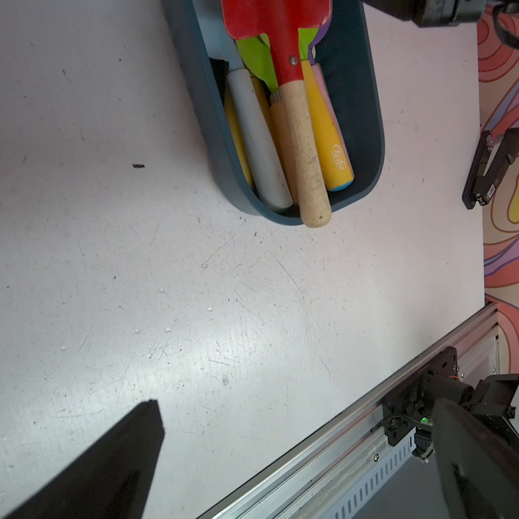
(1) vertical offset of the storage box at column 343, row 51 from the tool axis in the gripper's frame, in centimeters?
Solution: 12.6 cm up
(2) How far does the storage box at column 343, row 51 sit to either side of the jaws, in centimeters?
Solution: 4.7 cm right
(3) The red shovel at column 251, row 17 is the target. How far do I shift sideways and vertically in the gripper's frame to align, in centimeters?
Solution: 2.6 cm left, then 12.9 cm up
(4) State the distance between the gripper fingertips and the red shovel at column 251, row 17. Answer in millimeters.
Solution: roughly 201 mm
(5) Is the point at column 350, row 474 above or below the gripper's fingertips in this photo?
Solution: below
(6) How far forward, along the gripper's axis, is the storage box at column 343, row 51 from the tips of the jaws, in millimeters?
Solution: roughly 271 mm
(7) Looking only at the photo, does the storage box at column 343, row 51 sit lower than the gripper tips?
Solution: no
